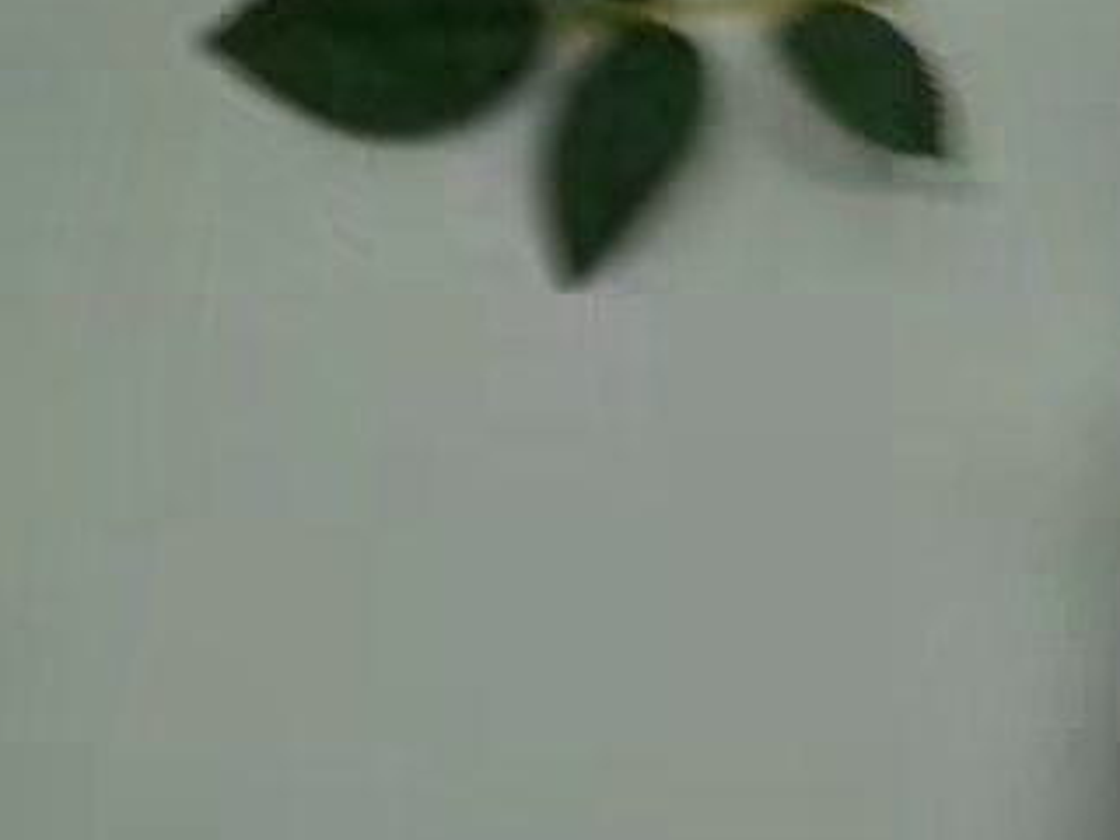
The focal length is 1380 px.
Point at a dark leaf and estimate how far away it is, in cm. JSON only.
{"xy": [400, 33], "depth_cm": 30.0}
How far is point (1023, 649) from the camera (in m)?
0.28
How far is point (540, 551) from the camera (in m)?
0.28
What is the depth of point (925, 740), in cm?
27.5
